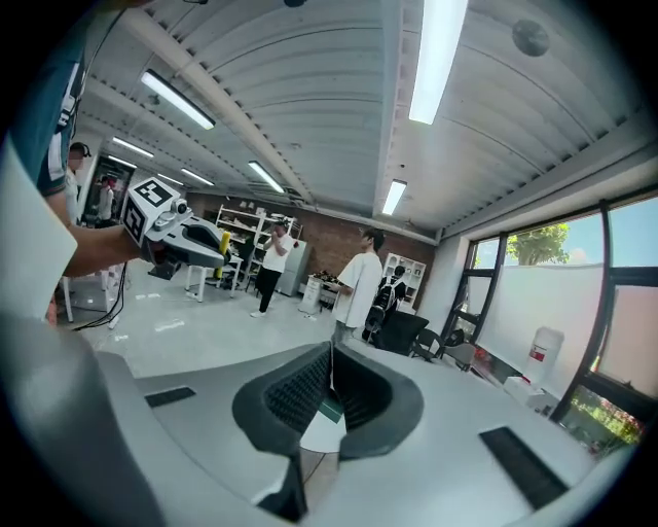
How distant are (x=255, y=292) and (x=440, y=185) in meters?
4.768

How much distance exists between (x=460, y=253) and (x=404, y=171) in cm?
236.1

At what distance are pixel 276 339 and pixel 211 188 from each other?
23.028 ft

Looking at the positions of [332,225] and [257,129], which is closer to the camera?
[257,129]

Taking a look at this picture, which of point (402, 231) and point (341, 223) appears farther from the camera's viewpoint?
point (341, 223)

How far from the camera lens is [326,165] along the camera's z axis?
283.0cm

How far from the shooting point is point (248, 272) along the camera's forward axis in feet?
15.046

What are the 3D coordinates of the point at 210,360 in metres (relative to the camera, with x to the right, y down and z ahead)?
(-1.356, 1.067, 1.307)

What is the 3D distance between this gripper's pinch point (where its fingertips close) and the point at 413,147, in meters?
2.550

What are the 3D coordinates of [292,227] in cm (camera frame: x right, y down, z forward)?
(-119.2, -113.4, 457.7)

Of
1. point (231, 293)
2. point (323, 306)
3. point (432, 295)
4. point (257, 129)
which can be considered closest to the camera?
point (257, 129)

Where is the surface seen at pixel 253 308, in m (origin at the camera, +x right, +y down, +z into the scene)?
(-1.635, 0.900, 2.987)

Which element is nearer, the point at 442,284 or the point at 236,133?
the point at 236,133

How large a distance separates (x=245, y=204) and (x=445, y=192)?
5791mm

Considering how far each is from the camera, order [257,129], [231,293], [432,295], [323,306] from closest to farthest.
[257,129] < [231,293] < [432,295] < [323,306]

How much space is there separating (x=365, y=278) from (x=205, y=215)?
24.228 ft

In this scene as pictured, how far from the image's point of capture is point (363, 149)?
209.3 centimetres

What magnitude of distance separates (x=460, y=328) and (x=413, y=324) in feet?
6.216

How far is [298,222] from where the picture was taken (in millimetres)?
5056

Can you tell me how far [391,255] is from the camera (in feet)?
14.124

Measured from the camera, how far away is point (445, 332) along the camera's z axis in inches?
117.82

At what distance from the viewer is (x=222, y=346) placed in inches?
63.41

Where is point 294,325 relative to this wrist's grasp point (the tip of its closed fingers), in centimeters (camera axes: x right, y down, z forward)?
(-71.6, 112.7, 276.5)

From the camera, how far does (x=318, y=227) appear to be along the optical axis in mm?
4942

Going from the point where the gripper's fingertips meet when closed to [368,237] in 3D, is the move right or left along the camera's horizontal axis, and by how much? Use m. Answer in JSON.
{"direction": "right", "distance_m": 0.371}

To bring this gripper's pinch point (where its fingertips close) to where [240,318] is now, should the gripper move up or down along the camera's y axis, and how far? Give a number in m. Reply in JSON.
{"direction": "down", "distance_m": 0.883}

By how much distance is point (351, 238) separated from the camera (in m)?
4.756
